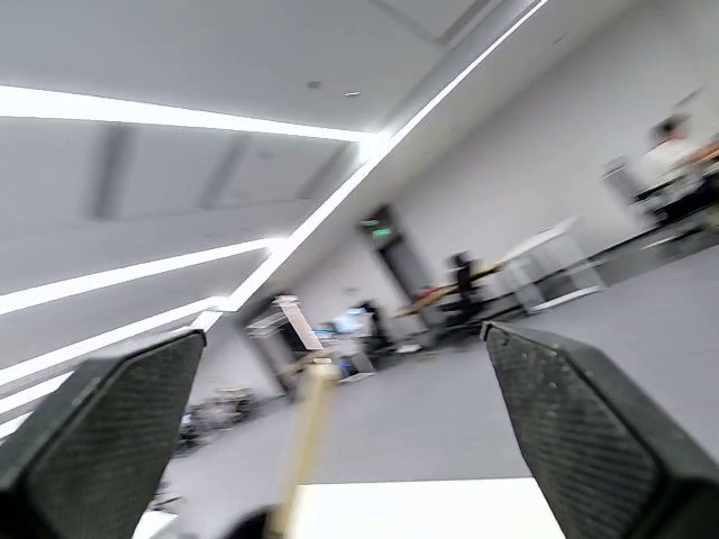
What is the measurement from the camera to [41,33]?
1.377m

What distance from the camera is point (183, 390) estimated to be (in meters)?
0.083

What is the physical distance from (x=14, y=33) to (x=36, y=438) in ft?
7.018

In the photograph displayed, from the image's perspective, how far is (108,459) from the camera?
5.9cm

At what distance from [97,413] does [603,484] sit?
84mm

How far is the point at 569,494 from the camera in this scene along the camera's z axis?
0.063 meters

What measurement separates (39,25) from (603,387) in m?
2.183

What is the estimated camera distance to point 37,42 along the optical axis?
4.585ft

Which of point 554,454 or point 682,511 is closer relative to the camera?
point 682,511

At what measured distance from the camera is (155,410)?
0.235ft

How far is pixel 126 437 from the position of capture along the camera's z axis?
64mm

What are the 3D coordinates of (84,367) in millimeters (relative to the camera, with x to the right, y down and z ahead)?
(-50, 13, 63)

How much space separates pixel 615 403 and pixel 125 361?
0.085m

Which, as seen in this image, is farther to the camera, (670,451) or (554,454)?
(554,454)

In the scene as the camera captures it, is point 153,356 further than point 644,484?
Yes

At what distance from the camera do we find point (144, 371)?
0.227ft

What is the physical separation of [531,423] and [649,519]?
2.8 centimetres

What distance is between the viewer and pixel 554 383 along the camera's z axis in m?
0.066

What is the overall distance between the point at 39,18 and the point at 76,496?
2.127 metres

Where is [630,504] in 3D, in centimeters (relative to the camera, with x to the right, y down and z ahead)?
(4.1, 3.1, 4.9)

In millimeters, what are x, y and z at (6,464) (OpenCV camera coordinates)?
(-48, 23, 45)
